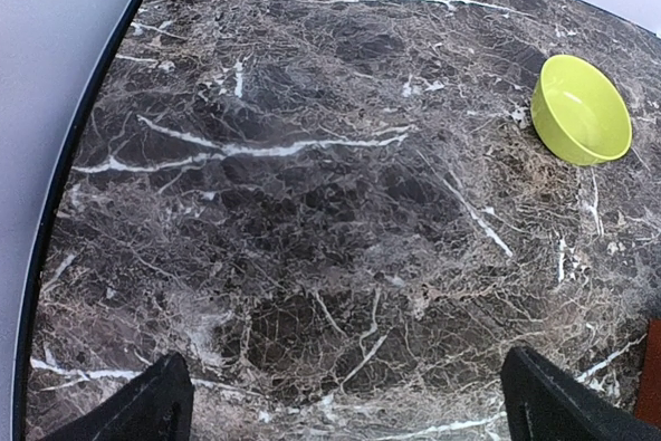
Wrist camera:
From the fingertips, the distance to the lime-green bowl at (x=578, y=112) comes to 0.37 meters.
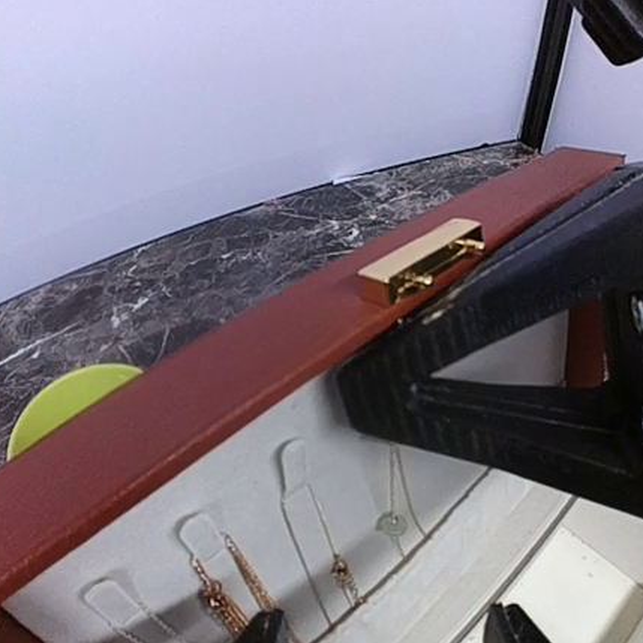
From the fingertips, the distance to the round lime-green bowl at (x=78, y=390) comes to 0.29 meters.
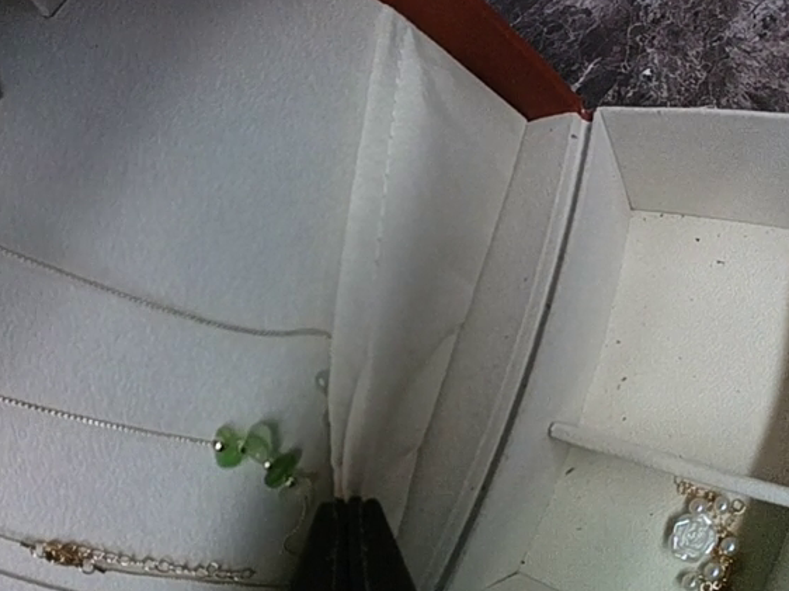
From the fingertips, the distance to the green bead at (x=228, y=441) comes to 0.03 meters.
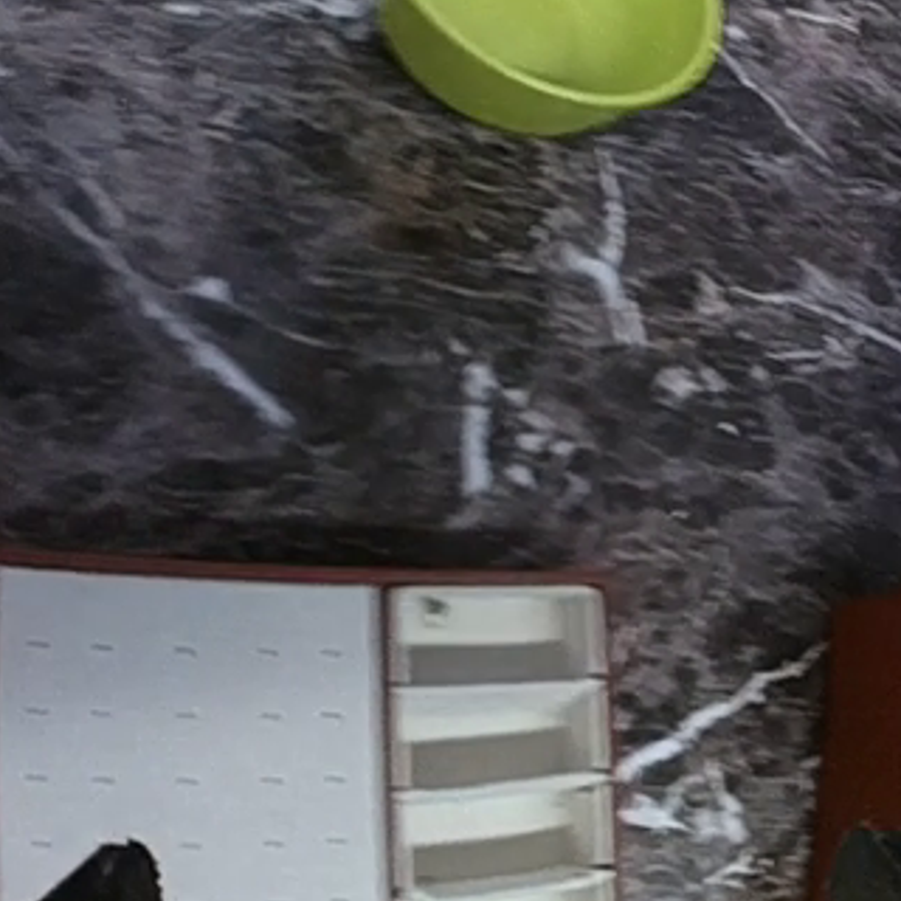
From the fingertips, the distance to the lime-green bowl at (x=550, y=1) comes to 0.29 meters.
